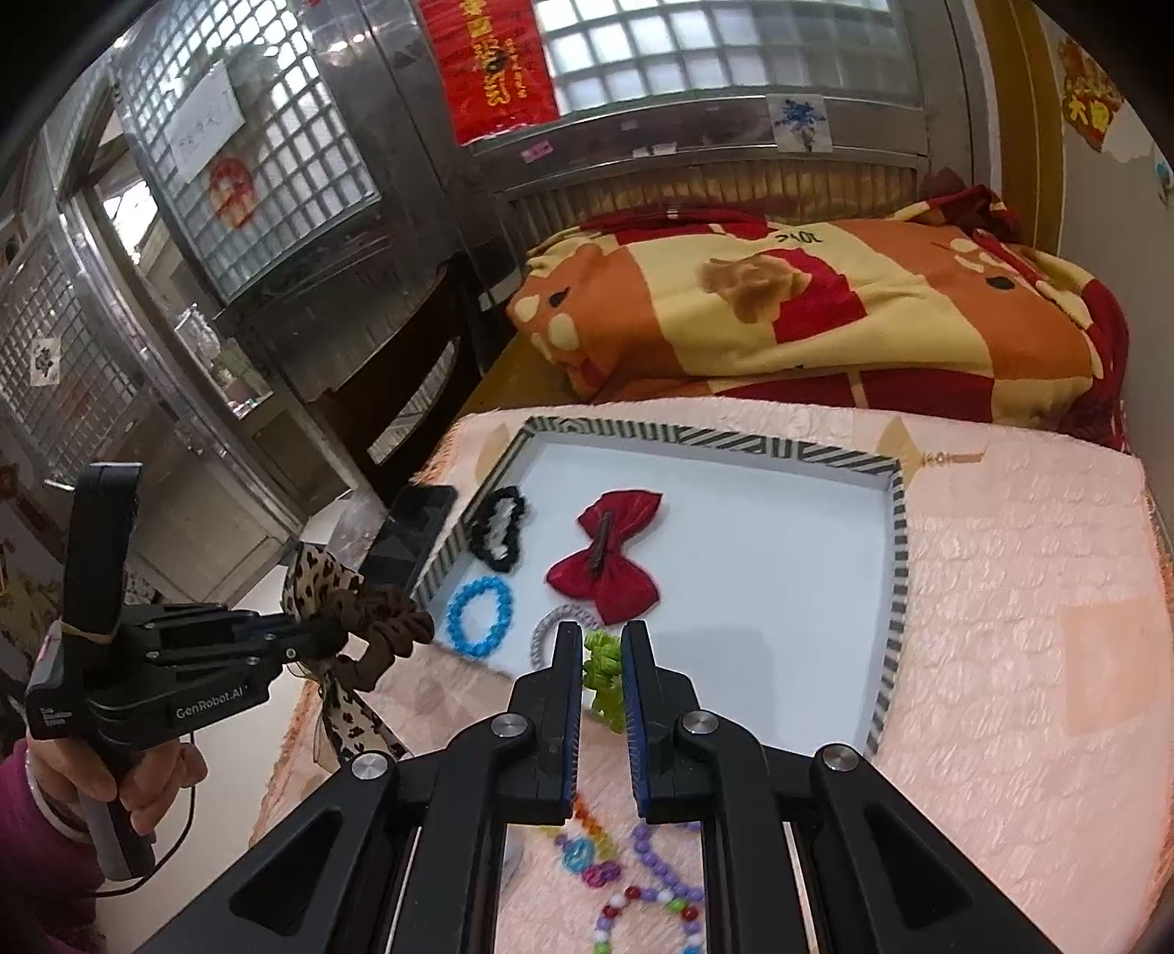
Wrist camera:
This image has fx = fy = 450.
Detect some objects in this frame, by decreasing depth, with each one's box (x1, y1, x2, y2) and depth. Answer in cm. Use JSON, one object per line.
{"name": "dark wooden chair", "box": [310, 258, 481, 506], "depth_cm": 49.7}
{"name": "black smartphone", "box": [360, 484, 457, 591], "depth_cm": 39.7}
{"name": "blue beaded bracelet", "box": [446, 576, 514, 658], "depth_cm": 31.5}
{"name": "red bow hair clip", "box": [546, 490, 662, 625], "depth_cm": 30.5}
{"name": "white tray", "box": [414, 417, 908, 756], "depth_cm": 29.3}
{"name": "orange patterned blanket", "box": [508, 186, 1128, 448], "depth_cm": 25.9}
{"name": "colorful beaded bracelet", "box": [548, 793, 704, 954], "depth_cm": 17.9}

